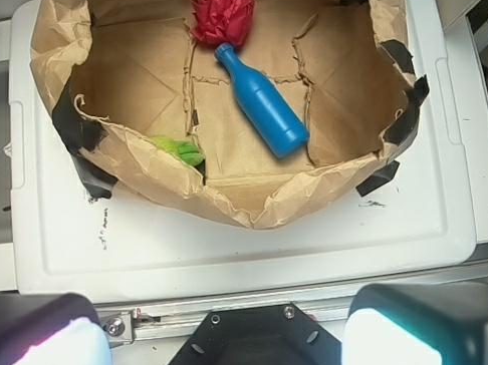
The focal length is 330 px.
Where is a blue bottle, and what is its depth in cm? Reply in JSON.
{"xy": [266, 108], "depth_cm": 27.2}
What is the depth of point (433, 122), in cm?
29.4
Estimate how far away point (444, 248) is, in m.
0.283
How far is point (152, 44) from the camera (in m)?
0.304
